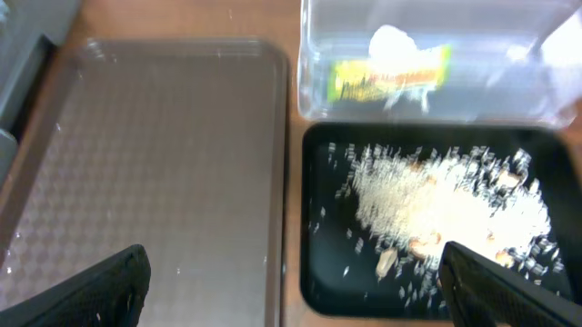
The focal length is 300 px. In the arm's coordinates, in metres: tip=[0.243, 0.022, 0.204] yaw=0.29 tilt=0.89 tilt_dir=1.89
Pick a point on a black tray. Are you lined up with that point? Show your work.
Black tray: pixel (350, 294)
Where the gripper would land if lowered straight down: (293, 295)
Gap right in the picture: about 0.054 m
Gap up in the picture: about 0.000 m
Picture right, in the arm's axes = (cos(yaw), sin(yaw)) = (cos(0.29), sin(0.29)) = (0.958, 0.286)
Picture up, in the arm's axes = (-sin(yaw), cos(yaw)) = (-0.286, 0.958)
Move = gap right * picture right + gap up * picture up = 0.054 * (0.958, 0.286) + 0.000 * (-0.286, 0.958) = (0.052, 0.015) m
New position = tip + move = (0.243, 0.022) + (0.052, 0.015) = (0.295, 0.037) m
Length of the move = sqrt(0.052^2 + 0.015^2) = 0.054 m
Lined up (within 0.02 m)? 0.054 >= 0.02, so no
